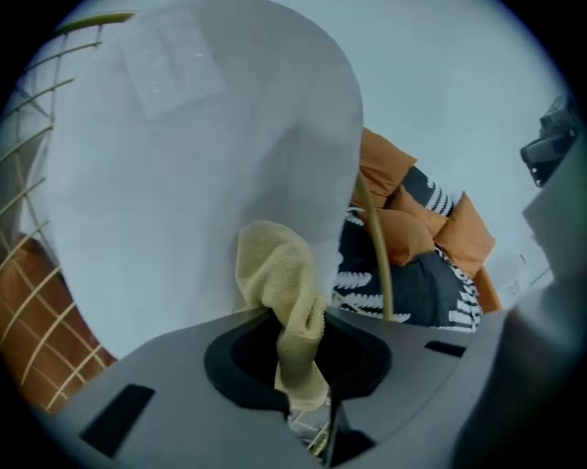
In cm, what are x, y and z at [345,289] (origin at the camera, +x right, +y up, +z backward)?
(12.9, -13.5, -31.4)

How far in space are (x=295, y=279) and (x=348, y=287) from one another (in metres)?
0.280

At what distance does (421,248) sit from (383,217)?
0.199 m

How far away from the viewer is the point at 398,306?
31.7 cm

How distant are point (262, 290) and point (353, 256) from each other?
1.056 feet

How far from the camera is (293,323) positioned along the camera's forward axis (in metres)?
0.074

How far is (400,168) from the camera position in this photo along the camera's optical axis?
0.486 metres

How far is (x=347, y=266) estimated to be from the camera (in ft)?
1.125

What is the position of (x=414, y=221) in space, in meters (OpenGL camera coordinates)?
(0.407, 0.047, -0.376)

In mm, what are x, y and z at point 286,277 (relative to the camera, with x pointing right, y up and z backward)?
(-4, -29, -92)

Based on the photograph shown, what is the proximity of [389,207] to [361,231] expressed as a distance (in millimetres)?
364

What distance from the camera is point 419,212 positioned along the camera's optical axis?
540 millimetres

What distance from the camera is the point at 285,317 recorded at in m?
0.082

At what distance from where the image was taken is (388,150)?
1.530 feet

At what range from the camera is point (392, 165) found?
18.95 inches

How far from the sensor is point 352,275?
0.327 metres

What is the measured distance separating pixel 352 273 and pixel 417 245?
227 mm

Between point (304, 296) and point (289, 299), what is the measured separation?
0.011m
